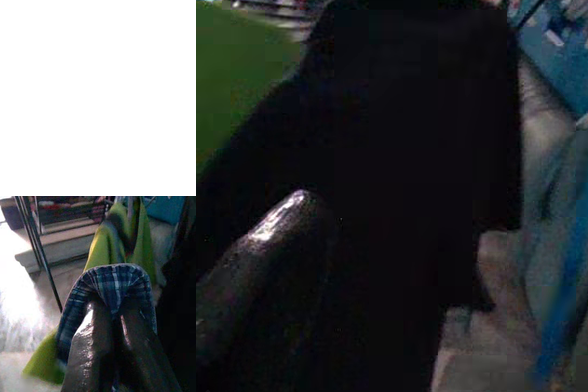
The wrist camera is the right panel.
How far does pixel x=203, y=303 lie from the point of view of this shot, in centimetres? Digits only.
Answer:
6.4
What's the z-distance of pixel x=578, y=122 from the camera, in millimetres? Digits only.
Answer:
719
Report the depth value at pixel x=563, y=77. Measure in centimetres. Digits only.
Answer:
88.0
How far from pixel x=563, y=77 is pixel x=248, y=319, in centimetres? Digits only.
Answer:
93.7
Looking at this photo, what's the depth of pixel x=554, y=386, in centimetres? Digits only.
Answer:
87.9
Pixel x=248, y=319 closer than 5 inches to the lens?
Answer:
yes
